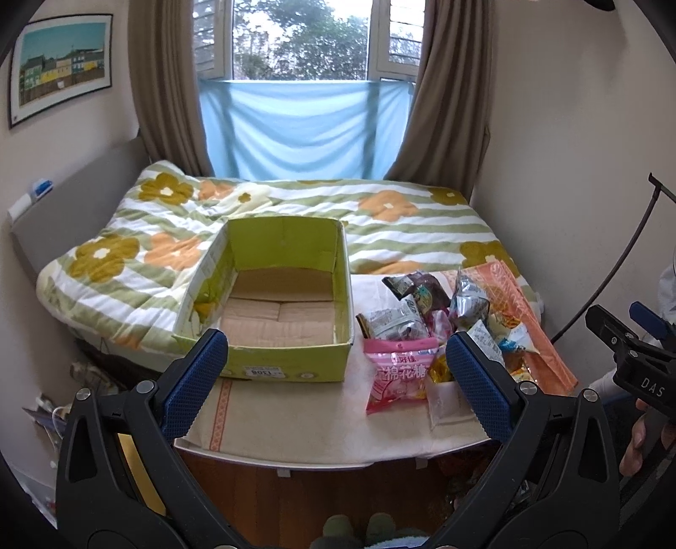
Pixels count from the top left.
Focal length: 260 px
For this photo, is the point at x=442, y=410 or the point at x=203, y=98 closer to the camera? The point at x=442, y=410 is nearer.
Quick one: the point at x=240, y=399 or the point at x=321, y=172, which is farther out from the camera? The point at x=321, y=172 sits farther back.
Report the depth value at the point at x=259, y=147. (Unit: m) Close to 1.5 m.
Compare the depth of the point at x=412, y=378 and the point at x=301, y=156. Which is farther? The point at x=301, y=156 is more distant.
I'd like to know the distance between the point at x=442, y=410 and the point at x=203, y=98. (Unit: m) 1.9 m
